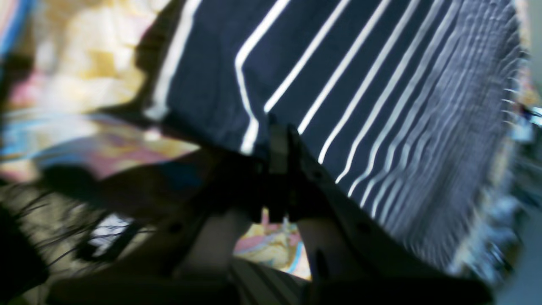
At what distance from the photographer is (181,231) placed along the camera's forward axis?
0.206 feet

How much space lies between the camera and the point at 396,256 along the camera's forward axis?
57 mm

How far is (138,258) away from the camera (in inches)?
2.13

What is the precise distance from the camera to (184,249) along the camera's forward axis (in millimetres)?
58

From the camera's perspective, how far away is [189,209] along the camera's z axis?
0.070m

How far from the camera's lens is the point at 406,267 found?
0.055m

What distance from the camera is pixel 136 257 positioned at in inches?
2.14
